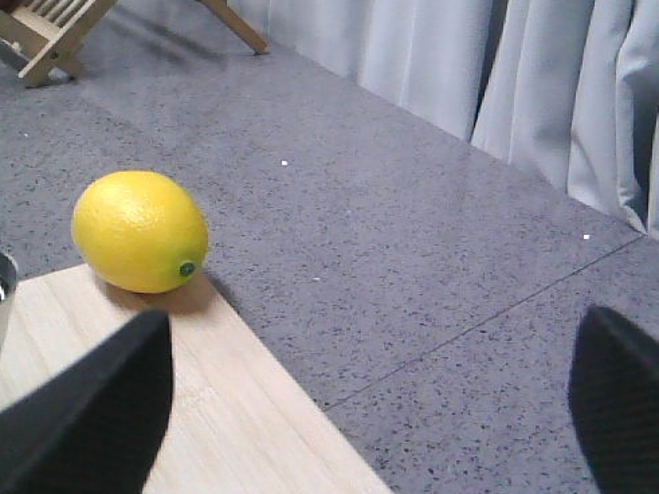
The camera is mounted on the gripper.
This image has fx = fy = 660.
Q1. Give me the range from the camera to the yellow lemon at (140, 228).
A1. 35.0 centimetres.

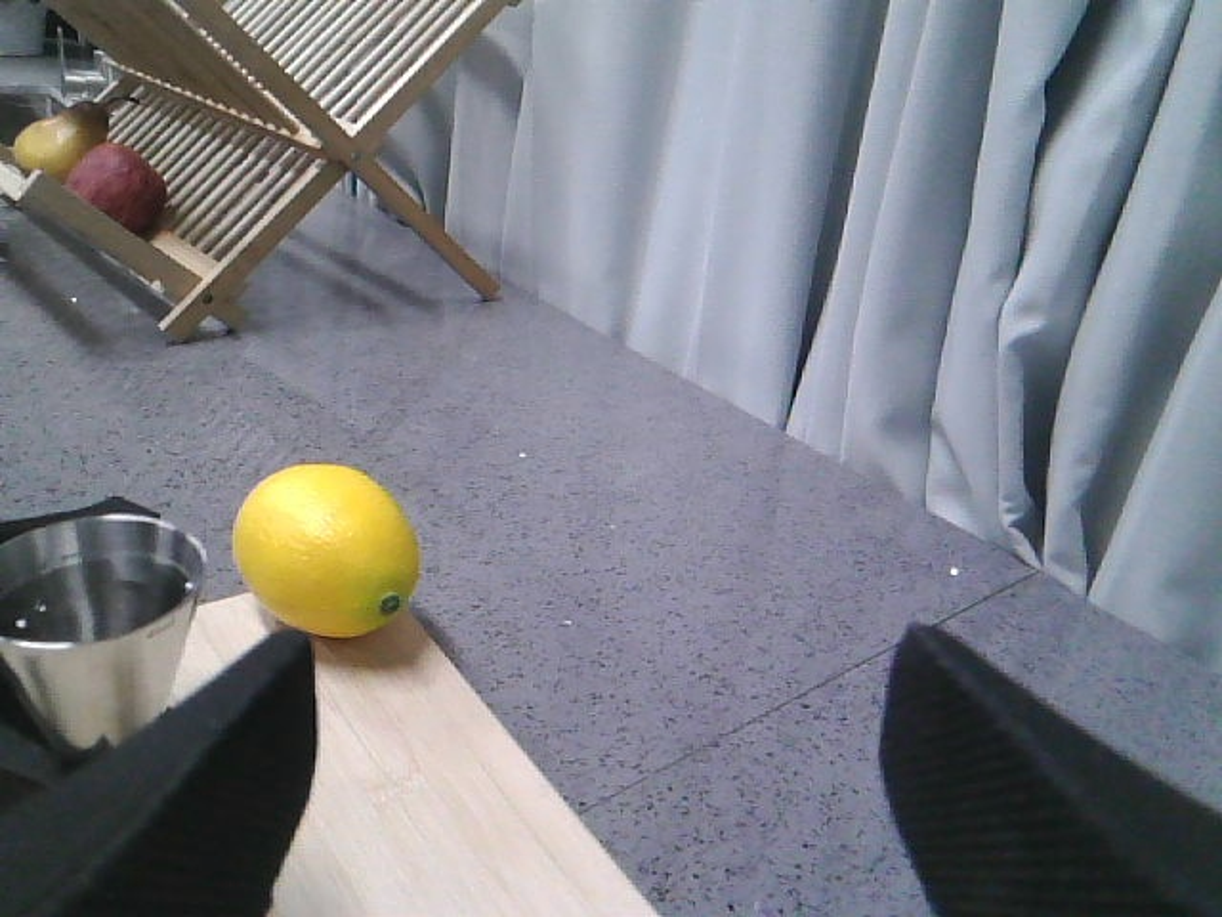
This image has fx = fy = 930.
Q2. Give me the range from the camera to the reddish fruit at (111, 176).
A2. 74.1 centimetres.

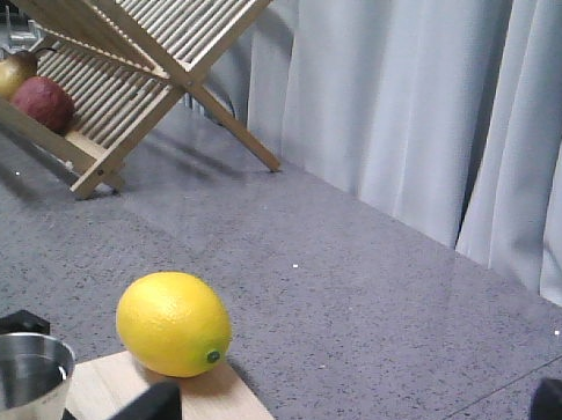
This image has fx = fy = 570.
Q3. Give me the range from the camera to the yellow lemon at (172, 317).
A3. 35.4 centimetres.

